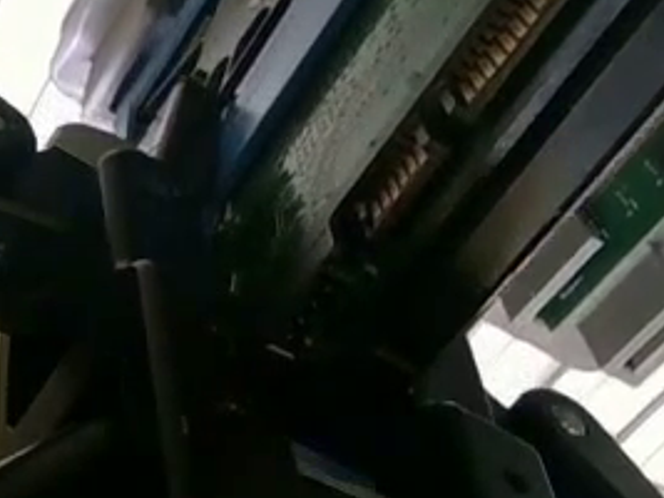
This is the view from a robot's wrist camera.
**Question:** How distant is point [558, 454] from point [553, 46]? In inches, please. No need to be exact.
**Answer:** Estimated: 2 inches.

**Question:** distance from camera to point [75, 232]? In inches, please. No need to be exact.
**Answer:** Around 4 inches.

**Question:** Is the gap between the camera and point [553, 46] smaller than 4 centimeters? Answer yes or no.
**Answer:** no

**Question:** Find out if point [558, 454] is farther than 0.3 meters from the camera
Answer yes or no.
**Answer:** no

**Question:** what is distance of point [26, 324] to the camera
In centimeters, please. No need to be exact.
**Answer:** I'd say 11 centimeters.

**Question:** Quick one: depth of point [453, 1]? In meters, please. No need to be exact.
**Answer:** I'd say 0.10 meters.

